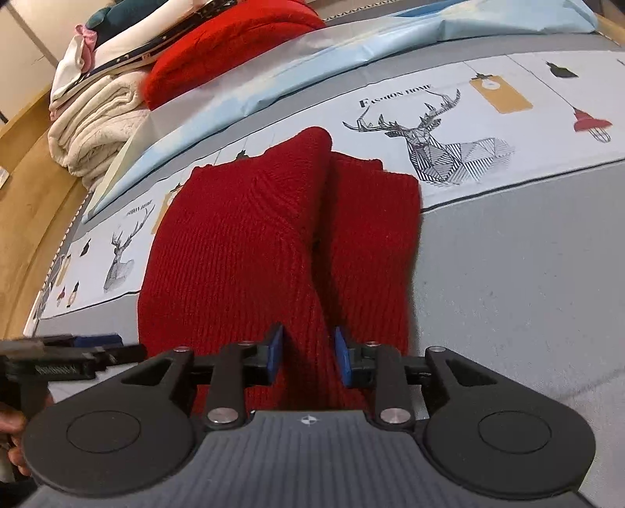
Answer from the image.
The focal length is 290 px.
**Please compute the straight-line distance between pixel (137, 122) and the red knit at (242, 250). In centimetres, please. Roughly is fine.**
90

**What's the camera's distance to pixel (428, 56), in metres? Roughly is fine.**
0.44

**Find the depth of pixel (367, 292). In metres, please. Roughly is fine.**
0.21

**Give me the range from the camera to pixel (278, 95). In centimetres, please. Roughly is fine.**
59

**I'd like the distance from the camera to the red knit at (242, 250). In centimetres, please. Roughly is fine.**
21

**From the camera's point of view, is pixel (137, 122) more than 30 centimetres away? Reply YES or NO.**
YES

